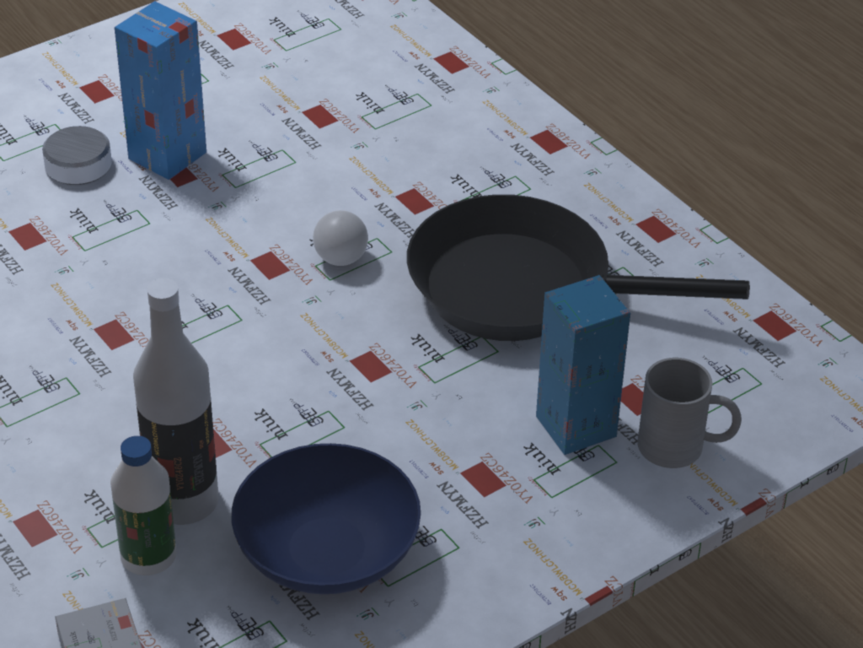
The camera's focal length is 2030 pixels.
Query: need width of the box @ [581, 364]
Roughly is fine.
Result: 0.1 m.
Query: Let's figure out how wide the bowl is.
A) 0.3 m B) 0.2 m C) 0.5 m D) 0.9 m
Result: B
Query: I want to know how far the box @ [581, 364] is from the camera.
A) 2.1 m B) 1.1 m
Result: A
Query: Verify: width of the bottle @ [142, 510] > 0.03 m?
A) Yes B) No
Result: A
